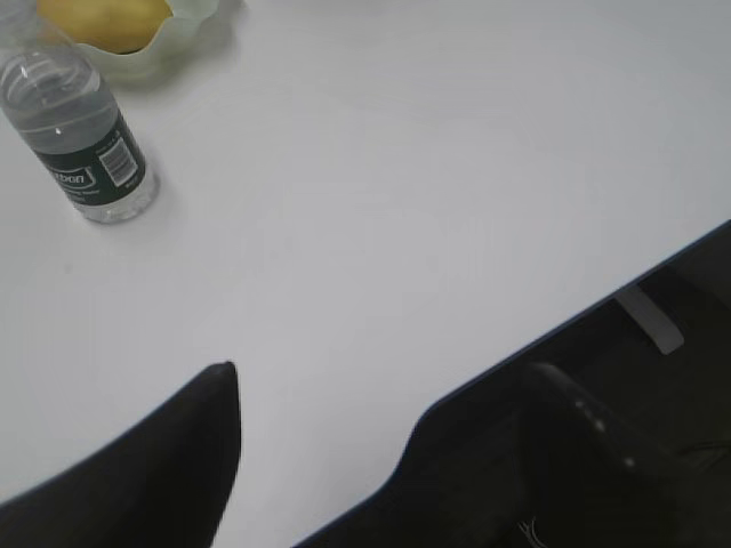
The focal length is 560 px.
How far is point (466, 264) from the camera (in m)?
0.389
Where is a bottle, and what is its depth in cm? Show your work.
Position in the image: (57, 99)
Endpoints: (26, 140), (103, 81)
Size in the image = √((103 − 26)² + (140 − 81)²) = 97 px
Physical size ≈ 5.6 cm
Depth = focal length × physical size ÷ size in the image = 560 × 5.6 ÷ 97 = 32.3 cm
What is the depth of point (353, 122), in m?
0.463
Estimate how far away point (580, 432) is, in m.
0.089
